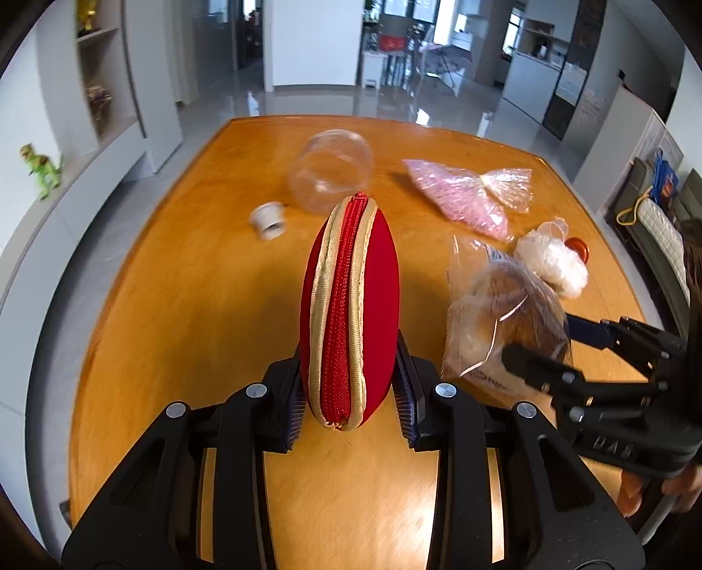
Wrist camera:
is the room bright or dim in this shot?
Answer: it's fairly bright, with light reflecting off the shiny floor.
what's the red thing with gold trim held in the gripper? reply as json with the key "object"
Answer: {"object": "zippered pouch"}
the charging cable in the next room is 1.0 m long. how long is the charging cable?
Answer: 1.0 m
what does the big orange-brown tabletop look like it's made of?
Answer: wood, with a glossy finish
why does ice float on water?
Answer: ice is less dense than liquid water because water expands when it freezes.
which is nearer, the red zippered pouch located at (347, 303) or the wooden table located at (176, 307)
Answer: the red zippered pouch
